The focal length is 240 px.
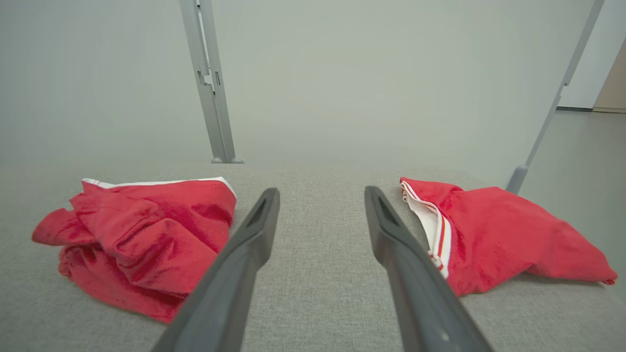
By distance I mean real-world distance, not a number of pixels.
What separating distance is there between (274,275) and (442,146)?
0.701 metres

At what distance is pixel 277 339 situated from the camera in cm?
19.4

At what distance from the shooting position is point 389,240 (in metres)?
0.080

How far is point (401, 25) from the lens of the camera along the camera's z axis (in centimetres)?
59.8

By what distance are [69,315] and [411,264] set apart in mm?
295

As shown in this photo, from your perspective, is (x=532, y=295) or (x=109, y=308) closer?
(x=109, y=308)

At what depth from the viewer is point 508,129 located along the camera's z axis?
2.373 feet

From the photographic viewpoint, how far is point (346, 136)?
0.746m

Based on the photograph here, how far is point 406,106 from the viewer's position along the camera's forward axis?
27.46 inches

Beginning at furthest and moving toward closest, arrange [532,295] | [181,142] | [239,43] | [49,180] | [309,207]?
[181,142]
[239,43]
[49,180]
[309,207]
[532,295]

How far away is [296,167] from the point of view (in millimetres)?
460

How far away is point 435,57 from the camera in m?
0.632

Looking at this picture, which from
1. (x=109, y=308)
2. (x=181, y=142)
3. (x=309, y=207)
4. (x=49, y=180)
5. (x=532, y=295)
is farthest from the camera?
(x=181, y=142)

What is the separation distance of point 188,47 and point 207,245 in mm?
612

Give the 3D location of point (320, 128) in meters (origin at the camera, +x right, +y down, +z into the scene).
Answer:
(0.023, -0.138, 0.736)

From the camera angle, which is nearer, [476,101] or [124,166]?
[124,166]

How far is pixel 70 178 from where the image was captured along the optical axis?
1.347ft

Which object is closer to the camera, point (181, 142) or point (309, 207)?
point (309, 207)

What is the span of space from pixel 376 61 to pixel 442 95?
21.4 cm

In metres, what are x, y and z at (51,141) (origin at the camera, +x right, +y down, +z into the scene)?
(-0.886, -0.112, 0.781)

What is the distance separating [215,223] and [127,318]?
10.8 centimetres

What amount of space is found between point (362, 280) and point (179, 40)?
720 millimetres

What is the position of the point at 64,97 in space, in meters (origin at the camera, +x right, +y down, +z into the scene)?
(-0.760, -0.237, 0.707)
